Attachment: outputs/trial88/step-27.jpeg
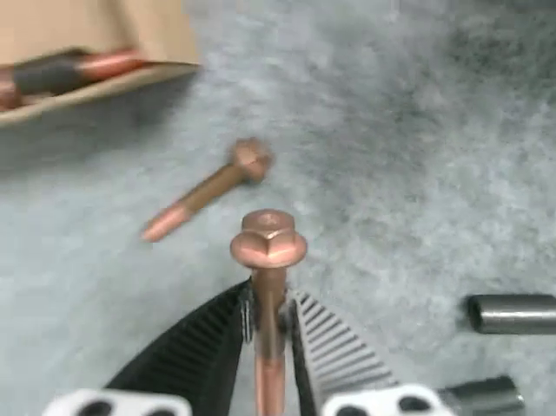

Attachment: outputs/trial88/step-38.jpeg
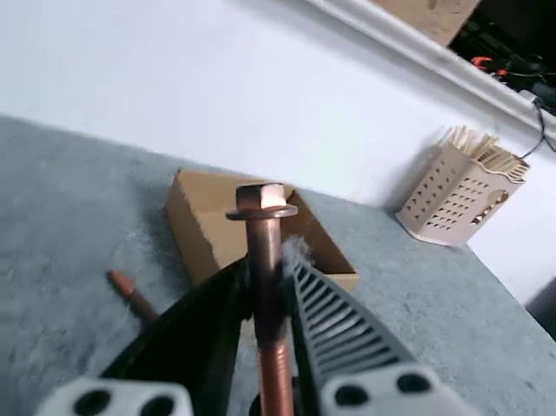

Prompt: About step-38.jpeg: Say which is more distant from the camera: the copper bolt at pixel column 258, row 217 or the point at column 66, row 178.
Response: point at column 66, row 178

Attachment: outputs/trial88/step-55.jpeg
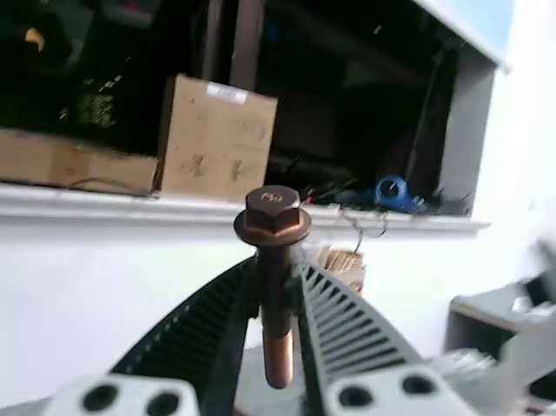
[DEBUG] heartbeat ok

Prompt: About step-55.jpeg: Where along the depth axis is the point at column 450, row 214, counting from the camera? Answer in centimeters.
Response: 122.5

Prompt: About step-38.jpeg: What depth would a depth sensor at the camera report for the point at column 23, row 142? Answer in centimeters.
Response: 37.7

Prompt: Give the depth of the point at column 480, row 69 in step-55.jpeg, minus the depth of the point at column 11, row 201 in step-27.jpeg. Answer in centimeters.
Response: 100.5

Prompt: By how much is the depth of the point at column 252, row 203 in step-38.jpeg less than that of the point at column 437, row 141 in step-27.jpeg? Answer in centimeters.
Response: 4.6

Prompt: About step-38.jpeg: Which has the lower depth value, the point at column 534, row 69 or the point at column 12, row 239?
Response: point at column 12, row 239

